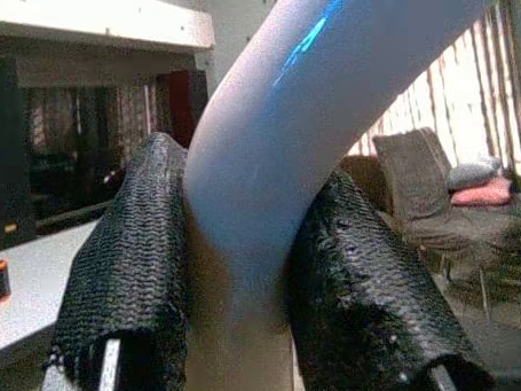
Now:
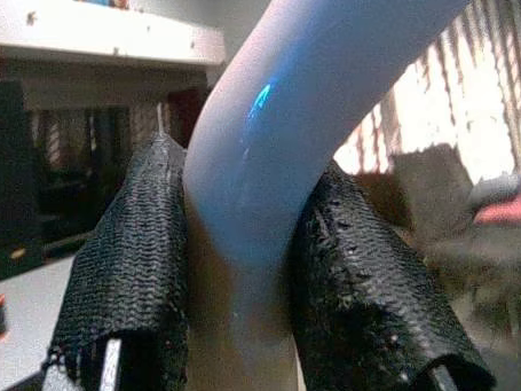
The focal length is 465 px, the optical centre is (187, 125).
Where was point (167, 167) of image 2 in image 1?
on the gripper
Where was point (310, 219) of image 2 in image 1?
on the gripper
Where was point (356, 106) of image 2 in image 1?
on the gripper
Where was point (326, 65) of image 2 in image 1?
moved
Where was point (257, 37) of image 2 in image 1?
on the gripper
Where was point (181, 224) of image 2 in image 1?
on the gripper
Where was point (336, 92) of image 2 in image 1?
moved
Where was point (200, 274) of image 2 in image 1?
on the gripper
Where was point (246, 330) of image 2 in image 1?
moved
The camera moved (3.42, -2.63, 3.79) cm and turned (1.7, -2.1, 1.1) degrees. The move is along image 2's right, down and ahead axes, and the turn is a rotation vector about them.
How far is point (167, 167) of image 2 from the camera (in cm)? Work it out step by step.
Same point in image 1: it moves with the camera, so can't triangulate
Depth by eye: about 8.2 cm
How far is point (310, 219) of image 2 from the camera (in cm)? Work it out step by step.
Same point in image 1: it moves with the camera, so can't triangulate
Depth by eye: about 7.0 cm
